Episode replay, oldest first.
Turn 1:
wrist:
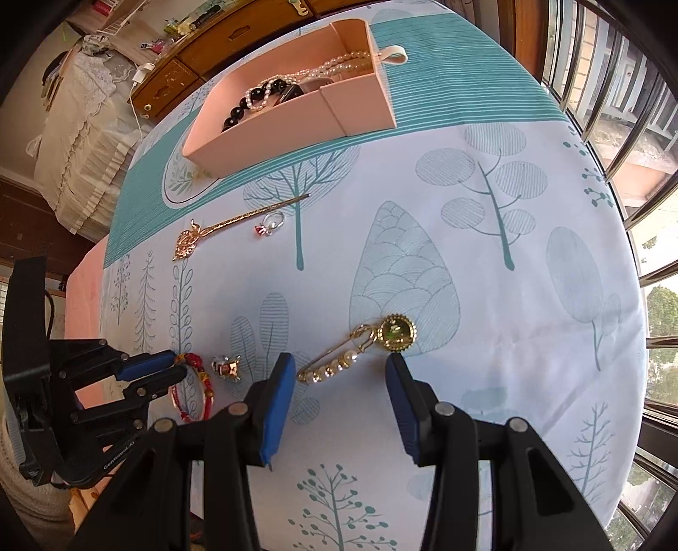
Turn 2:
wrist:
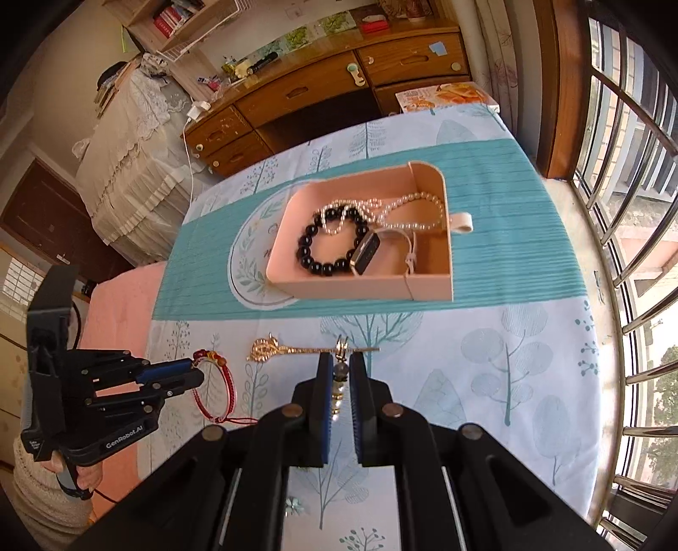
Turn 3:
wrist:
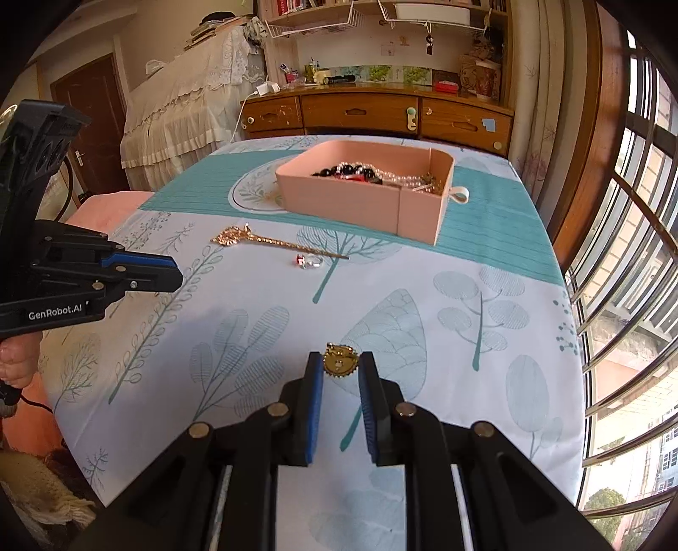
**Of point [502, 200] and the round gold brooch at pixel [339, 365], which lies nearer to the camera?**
The round gold brooch at pixel [339, 365].

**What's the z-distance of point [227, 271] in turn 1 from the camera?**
18.5 cm.

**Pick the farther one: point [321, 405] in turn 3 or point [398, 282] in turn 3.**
Point [398, 282] in turn 3.

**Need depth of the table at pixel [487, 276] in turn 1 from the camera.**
11.8 cm.

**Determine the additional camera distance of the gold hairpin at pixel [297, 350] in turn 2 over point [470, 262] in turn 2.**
3.8 cm.

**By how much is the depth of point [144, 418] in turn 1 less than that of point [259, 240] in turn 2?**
23.1 cm.

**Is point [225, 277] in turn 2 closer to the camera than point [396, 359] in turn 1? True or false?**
False.

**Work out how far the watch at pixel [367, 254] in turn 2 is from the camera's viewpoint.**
24.9 cm.

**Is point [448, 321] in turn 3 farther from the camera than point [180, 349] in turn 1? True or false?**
False.

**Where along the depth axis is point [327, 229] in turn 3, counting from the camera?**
24.9 cm.

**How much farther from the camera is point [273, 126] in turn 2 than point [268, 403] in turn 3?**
80.1 cm.

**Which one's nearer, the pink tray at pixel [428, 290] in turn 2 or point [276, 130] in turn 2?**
The pink tray at pixel [428, 290] in turn 2.

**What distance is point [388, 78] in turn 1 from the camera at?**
16.2 cm.

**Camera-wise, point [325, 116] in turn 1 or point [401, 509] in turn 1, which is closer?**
Point [401, 509] in turn 1.

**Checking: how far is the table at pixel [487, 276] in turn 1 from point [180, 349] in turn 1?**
23.9 cm.

